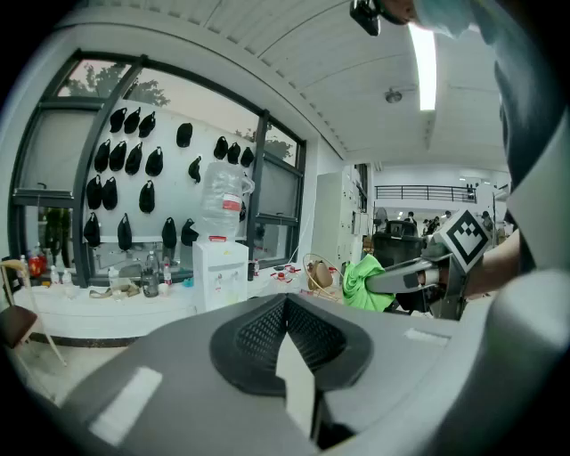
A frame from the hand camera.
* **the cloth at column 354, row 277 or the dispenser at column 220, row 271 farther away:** the dispenser
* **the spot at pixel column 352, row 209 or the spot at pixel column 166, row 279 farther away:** the spot at pixel column 352, row 209
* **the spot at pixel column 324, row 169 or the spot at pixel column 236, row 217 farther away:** the spot at pixel column 324, row 169
